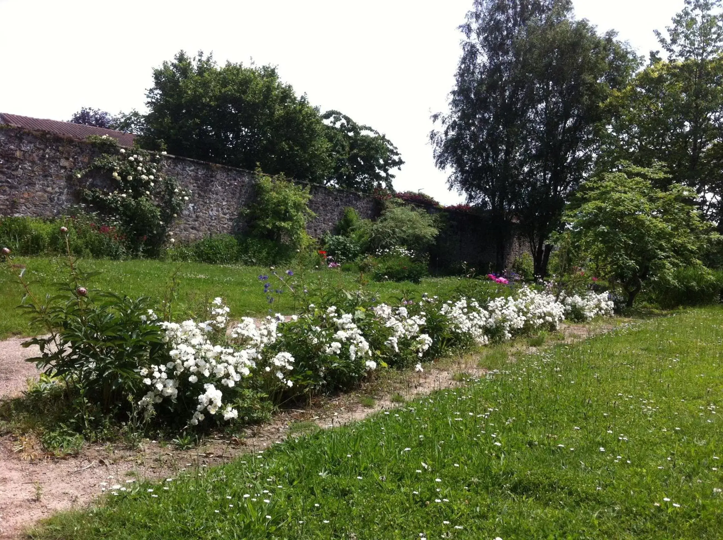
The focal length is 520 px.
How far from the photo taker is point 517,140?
2066cm

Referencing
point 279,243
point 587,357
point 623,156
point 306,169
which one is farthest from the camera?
point 306,169

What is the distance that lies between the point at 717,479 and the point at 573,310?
809 cm

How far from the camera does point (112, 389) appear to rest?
3.53 m

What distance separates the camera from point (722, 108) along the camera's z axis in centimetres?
1844

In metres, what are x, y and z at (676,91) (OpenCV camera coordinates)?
(11.28, -6.38, 18.56)

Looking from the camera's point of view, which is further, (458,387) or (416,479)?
(458,387)

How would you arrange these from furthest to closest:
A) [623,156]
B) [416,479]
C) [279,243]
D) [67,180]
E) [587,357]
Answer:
[623,156], [279,243], [67,180], [587,357], [416,479]

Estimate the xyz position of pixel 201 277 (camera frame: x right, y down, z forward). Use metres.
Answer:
(-3.01, 0.14, 9.76)

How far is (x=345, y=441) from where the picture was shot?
10.9 ft

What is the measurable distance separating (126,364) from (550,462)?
2.78 metres

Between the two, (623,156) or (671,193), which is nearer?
(671,193)

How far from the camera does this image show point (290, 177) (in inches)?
850

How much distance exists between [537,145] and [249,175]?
12072 mm

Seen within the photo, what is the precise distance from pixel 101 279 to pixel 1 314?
79.5 inches

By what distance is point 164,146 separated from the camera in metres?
14.2

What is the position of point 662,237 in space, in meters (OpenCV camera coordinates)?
(7.33, -0.79, 12.63)

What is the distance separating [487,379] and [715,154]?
60.8ft

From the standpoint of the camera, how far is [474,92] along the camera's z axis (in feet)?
69.8

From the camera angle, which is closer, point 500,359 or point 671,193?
point 500,359

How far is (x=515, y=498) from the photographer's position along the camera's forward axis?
2.68 meters

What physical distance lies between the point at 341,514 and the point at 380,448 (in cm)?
75

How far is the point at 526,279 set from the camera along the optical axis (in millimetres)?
20016
